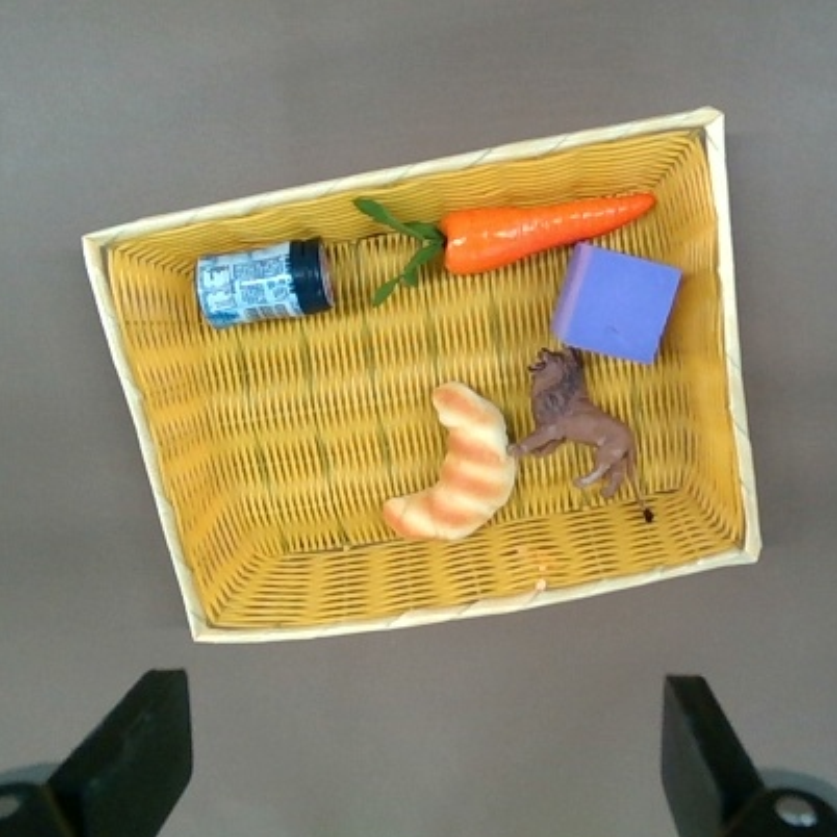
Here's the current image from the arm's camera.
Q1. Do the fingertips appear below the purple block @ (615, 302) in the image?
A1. Yes

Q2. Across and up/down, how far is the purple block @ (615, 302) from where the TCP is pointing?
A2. 92 millimetres to the right and 81 millimetres up

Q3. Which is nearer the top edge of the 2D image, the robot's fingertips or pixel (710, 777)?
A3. The robot's fingertips

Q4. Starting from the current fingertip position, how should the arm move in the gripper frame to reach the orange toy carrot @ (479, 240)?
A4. 9 millimetres to the right, 120 millimetres up and 362 millimetres forward

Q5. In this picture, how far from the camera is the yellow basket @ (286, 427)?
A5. About 572 millimetres

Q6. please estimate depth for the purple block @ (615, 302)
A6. About 494 millimetres

